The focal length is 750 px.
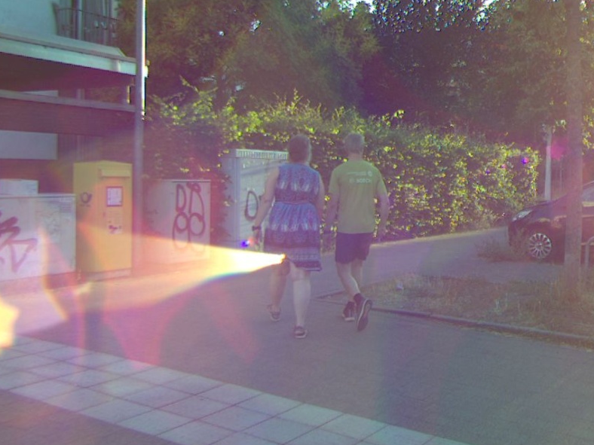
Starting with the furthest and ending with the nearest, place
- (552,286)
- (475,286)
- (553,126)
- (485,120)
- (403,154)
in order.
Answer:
(553,126), (485,120), (403,154), (475,286), (552,286)

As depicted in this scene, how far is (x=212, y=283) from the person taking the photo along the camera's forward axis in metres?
8.79

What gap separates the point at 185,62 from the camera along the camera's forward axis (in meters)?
19.1

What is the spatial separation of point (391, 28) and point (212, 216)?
1271 centimetres

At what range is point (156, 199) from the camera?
32.3ft

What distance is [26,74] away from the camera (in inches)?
409

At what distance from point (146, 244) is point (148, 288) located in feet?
4.75

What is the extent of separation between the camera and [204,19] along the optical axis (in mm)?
15775

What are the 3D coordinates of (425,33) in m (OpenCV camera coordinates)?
(3.40, -4.82, 19.38)

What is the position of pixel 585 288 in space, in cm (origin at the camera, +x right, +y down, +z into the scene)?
(337, 76, 840)

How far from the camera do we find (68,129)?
916 cm

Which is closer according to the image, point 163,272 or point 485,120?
point 163,272

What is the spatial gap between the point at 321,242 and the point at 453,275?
11.9 feet

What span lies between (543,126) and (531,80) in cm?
338

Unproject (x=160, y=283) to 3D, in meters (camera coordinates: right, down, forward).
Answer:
(-1.45, 0.64, 8.79)

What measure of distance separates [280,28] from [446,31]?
5725 millimetres

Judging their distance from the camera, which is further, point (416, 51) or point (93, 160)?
point (416, 51)

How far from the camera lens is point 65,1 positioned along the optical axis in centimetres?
1890

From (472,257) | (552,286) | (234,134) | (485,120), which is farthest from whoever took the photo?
(485,120)

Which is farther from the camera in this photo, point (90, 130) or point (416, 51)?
point (416, 51)

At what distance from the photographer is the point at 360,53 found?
18.2 metres

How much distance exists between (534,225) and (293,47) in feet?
23.8

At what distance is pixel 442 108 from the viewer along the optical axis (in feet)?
74.7
